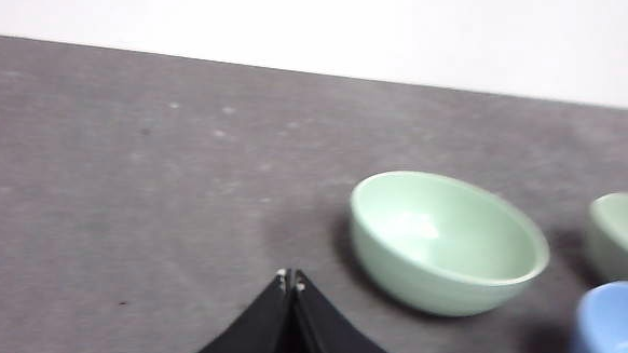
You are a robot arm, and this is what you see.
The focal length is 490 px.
Operator: The gripper needs to line up with the blue bowl near x=610, y=328; what side-to-side move does that take (m)? Digits only. Count right as positive.
Robot: +0.212
Operator: What's the approach distance from the fingertips to the blue bowl near x=610, y=328 (m)? Digits only.
Robot: 0.158
Operator: What side-to-side motion aligns the claw with the green bowl near x=439, y=242 (m)? Digits only. Count right as positive.
Robot: +0.125
Operator: What is the depth gap between the gripper fingertips and the green bowl near x=439, y=242, along the approach direction only (m)? Digits only.
Robot: 0.254
